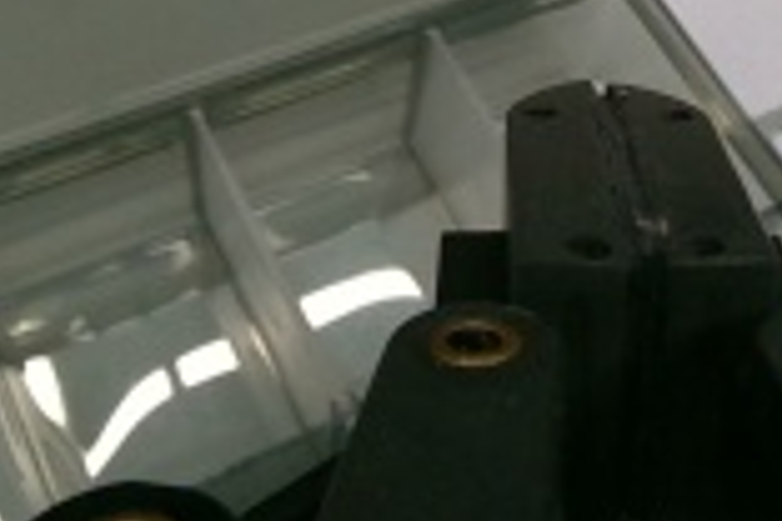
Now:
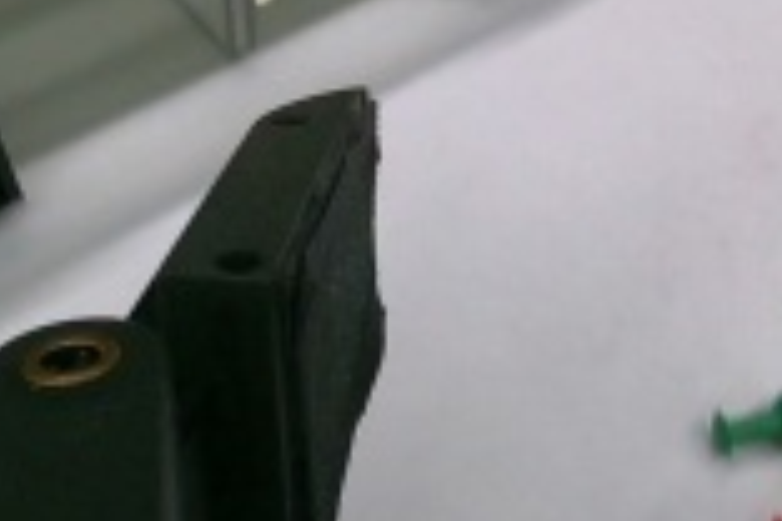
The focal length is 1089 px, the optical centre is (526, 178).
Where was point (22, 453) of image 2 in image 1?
on the gripper
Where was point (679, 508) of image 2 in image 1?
out of view
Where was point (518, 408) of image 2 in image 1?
out of view
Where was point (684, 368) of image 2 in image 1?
out of view
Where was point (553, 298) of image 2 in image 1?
out of view
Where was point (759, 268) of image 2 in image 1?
out of view
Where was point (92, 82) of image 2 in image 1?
out of view
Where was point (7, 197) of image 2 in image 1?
out of view
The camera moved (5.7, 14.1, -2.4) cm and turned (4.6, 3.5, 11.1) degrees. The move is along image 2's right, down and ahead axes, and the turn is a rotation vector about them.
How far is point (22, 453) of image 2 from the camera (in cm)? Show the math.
Match in image 1: it moves with the camera, so can't triangulate
Depth: about 6.4 cm
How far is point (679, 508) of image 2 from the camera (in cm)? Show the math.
Match in image 1: out of view, so can't triangulate
Depth: about 15.8 cm
